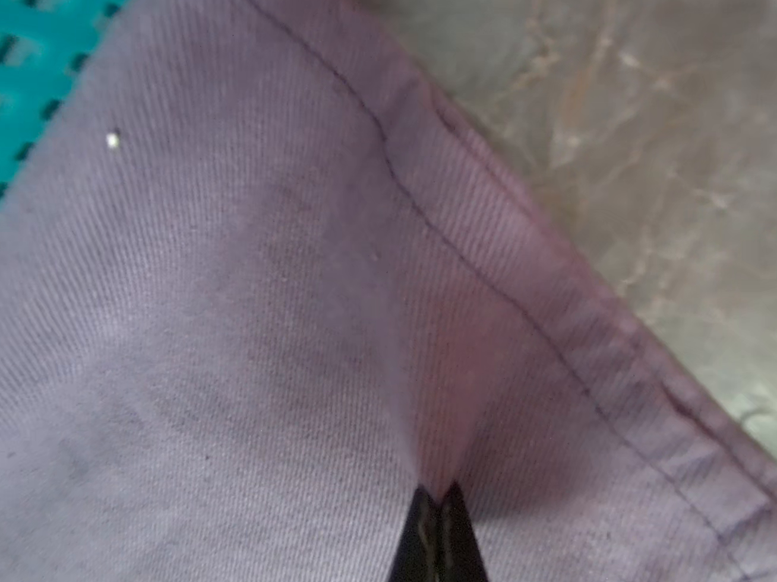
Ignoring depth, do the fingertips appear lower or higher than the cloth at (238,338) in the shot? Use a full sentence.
In the shot, the fingertips appear lower than the cloth at (238,338).
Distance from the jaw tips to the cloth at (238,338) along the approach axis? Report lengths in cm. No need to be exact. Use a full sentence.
Moving straight along its axis, the tool tip reaches the level of the cloth at (238,338) after 2 cm.
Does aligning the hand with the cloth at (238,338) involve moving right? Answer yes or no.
no
